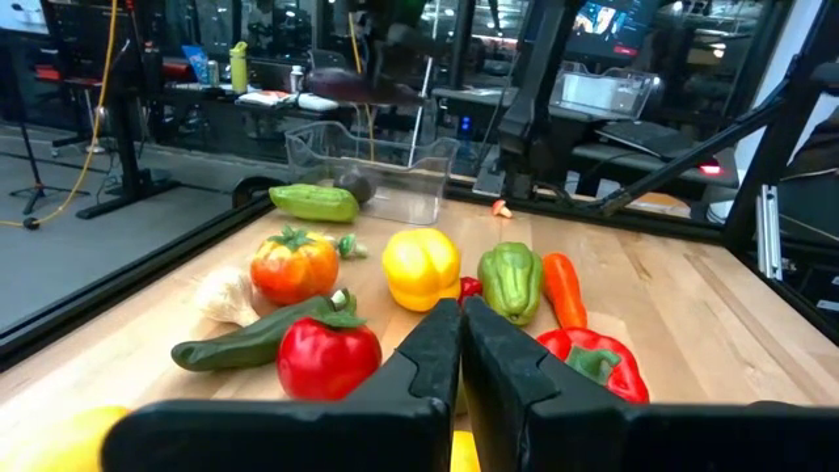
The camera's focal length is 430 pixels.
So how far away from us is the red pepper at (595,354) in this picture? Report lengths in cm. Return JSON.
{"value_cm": 26.6}
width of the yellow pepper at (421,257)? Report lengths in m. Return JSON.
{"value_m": 0.073}
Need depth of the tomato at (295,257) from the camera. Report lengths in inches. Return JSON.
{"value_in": 15.4}
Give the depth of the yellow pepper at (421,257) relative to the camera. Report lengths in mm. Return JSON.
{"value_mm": 407}
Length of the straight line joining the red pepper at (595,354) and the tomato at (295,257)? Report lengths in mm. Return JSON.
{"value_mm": 264}
